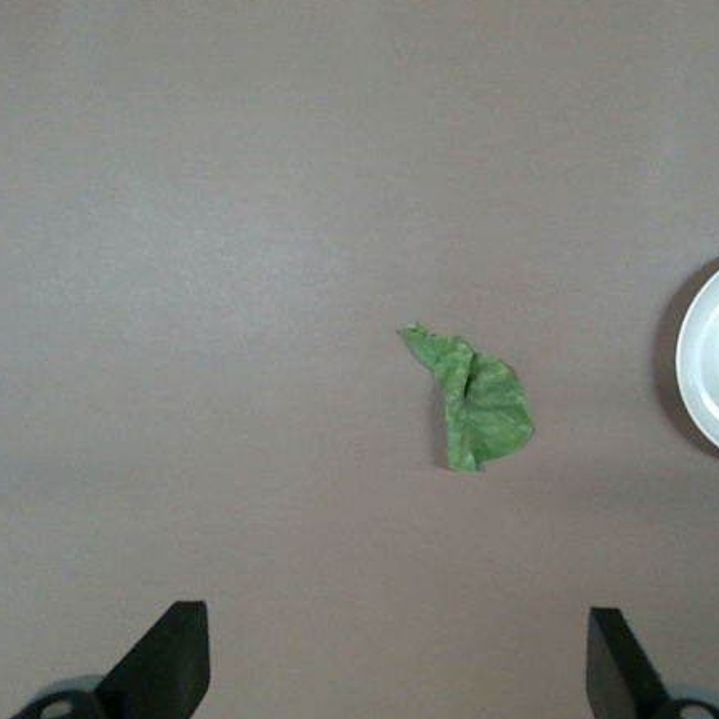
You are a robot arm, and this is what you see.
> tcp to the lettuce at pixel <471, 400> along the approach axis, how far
Something like 16.5 inches.
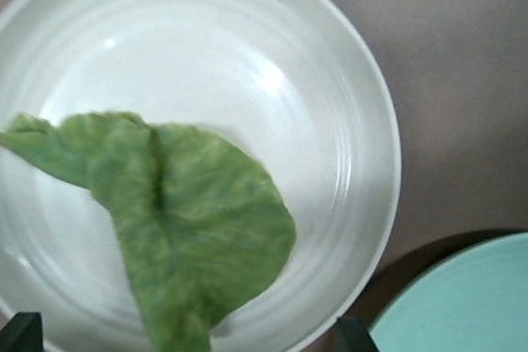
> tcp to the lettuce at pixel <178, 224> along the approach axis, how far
Something like 2.6 inches.
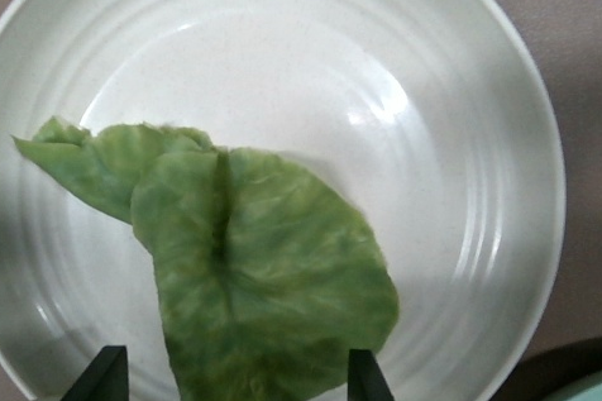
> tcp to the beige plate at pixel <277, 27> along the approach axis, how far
Something like 0.6 inches.
